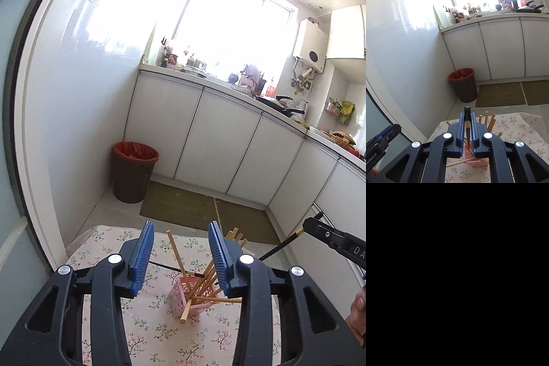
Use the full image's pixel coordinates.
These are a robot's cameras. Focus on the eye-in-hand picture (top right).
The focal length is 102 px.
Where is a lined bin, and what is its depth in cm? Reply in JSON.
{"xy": [464, 84], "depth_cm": 92.9}
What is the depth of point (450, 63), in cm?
108.9
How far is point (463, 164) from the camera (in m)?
0.34
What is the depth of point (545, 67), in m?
0.86
